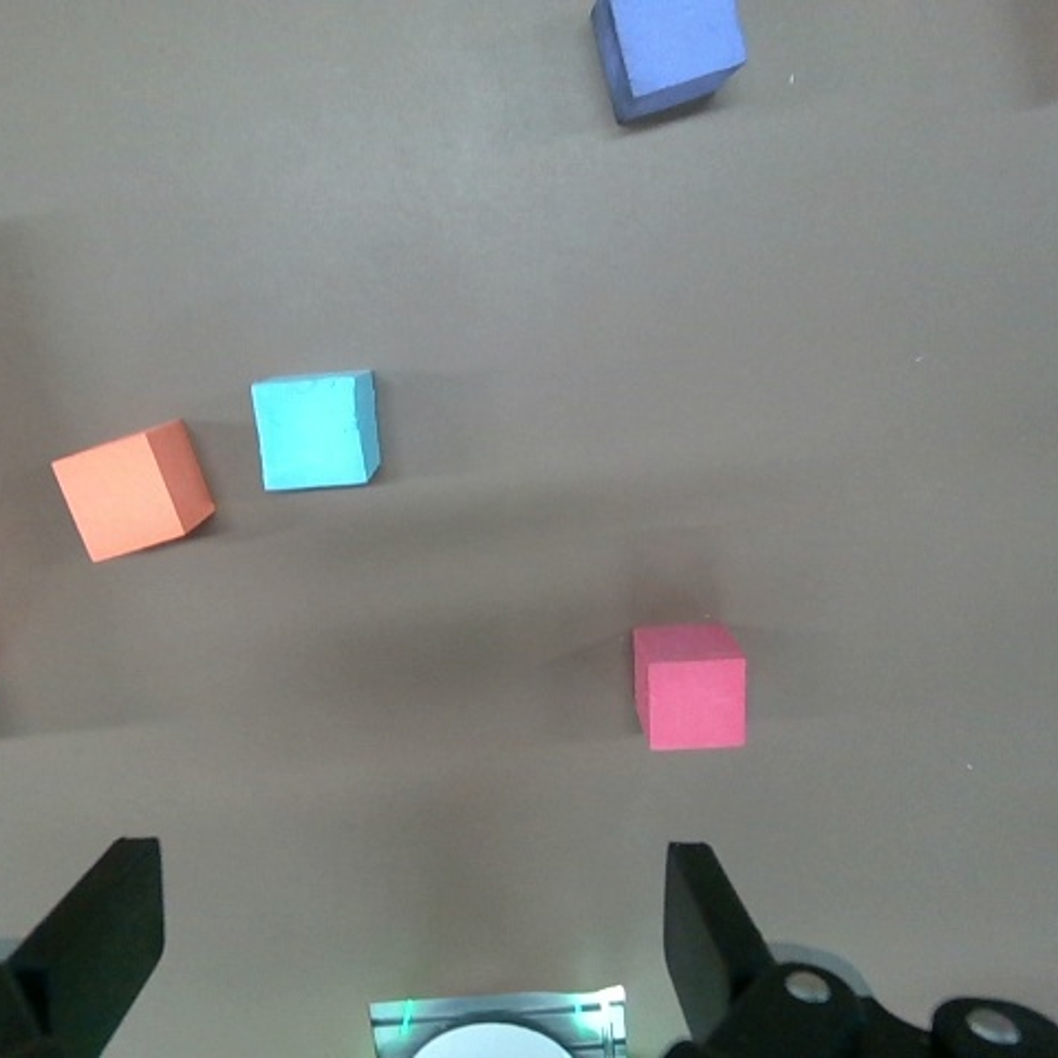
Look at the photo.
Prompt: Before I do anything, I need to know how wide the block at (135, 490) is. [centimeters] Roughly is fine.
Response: ~8 centimeters

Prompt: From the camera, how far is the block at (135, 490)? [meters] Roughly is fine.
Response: ~0.49 meters

